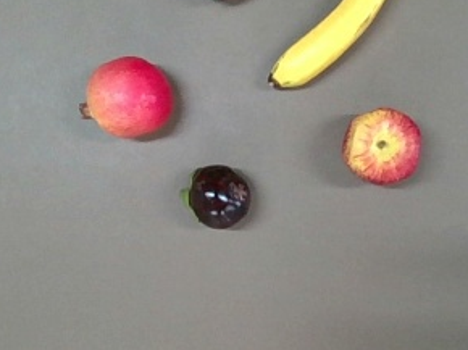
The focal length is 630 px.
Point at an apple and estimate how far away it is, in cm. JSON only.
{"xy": [383, 145], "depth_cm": 55.6}
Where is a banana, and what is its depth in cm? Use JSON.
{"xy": [363, 0], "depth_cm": 57.0}
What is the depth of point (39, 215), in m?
0.649
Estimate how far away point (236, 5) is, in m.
0.616
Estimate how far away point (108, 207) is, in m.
0.643
